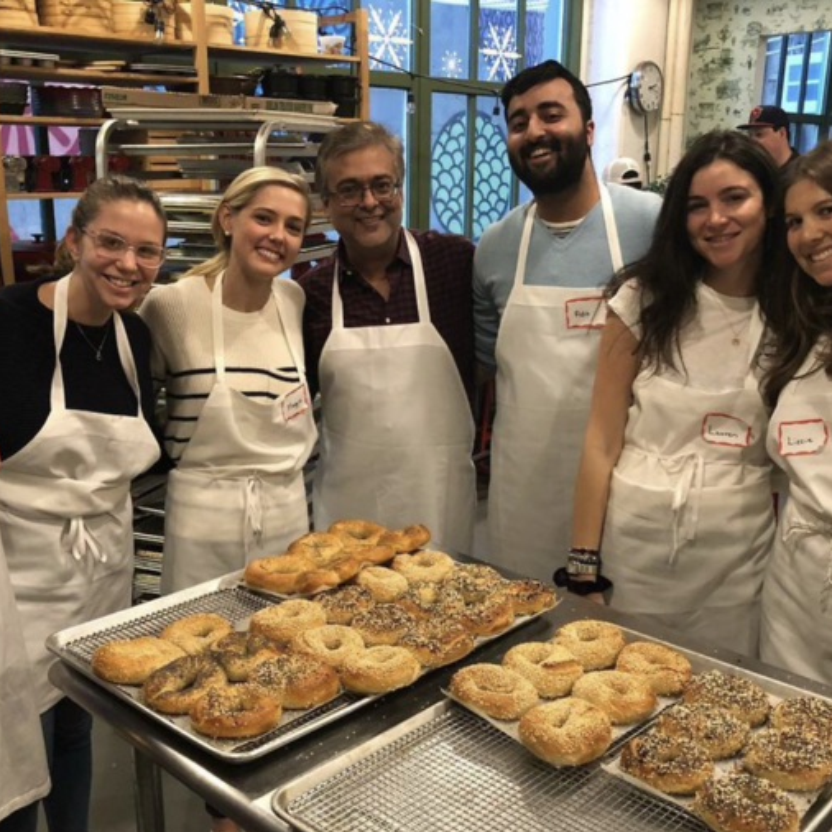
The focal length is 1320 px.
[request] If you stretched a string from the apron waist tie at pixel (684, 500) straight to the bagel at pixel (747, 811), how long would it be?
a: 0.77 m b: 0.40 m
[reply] a
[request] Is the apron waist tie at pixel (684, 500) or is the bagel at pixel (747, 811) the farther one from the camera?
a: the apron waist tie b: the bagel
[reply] a
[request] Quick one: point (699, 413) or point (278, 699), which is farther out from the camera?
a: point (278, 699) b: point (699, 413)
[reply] b
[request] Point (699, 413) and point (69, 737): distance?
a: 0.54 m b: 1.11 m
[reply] b
